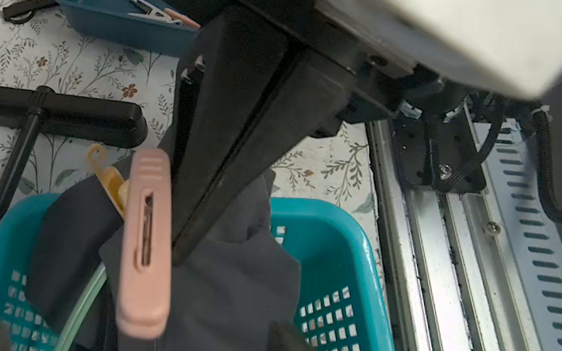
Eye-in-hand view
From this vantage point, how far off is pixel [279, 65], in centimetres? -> Roughly 12.2 centimetres from the viewpoint.
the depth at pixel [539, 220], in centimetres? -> The depth is 46.1 centimetres.
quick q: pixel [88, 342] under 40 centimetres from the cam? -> yes
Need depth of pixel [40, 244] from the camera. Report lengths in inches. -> About 11.0 inches.
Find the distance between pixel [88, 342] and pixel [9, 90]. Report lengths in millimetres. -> Straight line: 279 millimetres.
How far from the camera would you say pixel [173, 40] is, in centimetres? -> Estimated at 45.4 centimetres.
